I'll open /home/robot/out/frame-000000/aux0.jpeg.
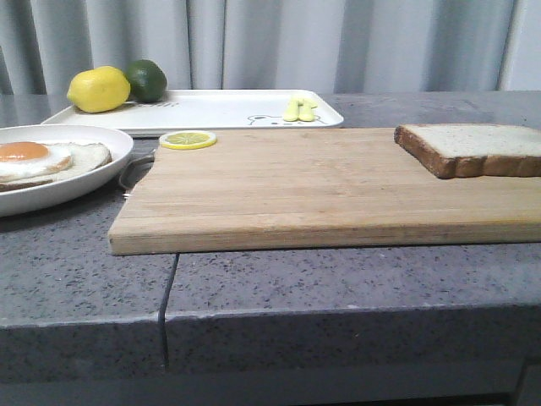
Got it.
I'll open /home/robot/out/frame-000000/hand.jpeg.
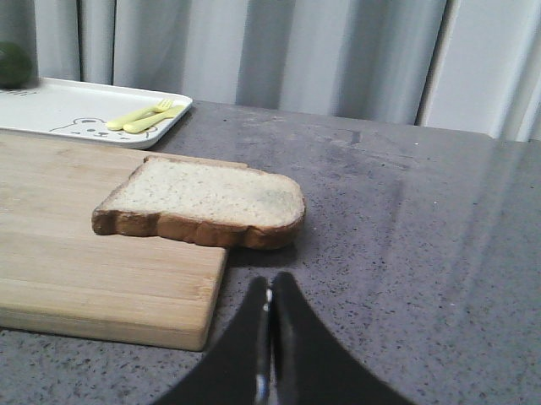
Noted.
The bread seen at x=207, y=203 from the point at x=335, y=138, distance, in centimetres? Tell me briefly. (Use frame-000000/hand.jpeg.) Around 36 centimeters.
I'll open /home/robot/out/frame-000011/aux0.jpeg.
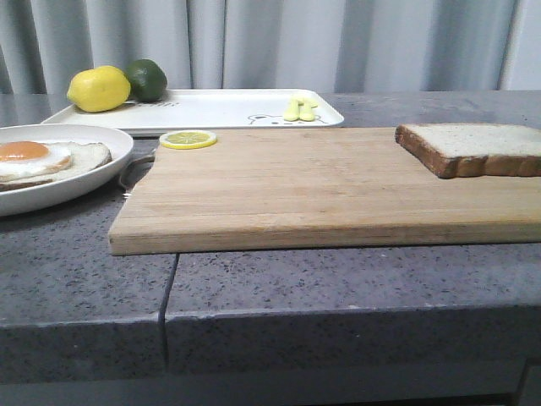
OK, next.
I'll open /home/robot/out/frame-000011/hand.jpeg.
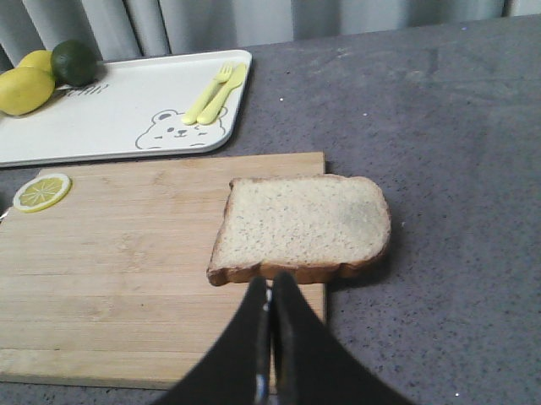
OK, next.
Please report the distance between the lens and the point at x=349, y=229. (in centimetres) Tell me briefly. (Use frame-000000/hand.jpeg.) About 36 centimeters from the camera.
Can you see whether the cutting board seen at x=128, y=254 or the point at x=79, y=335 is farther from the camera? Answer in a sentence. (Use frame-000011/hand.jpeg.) That would be the cutting board seen at x=128, y=254.
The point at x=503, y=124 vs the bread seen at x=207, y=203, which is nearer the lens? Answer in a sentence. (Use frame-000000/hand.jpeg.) The bread seen at x=207, y=203 is nearer the lens.
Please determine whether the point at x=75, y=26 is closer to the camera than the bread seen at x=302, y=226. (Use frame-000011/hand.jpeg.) No
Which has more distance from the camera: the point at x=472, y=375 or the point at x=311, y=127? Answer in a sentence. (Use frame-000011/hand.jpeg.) That would be the point at x=311, y=127.
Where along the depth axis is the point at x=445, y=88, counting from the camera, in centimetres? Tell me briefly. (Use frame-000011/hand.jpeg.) Approximately 51 centimeters.
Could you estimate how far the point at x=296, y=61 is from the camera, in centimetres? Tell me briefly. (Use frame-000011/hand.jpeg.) Looks like 64 centimeters.
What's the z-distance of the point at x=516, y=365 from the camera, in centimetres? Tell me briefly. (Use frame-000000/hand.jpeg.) Roughly 23 centimeters.
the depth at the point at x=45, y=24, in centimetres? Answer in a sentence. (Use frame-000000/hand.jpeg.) Its depth is about 71 centimeters.
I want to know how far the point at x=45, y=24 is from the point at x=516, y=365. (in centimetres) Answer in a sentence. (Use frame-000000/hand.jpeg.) That's roughly 80 centimeters.
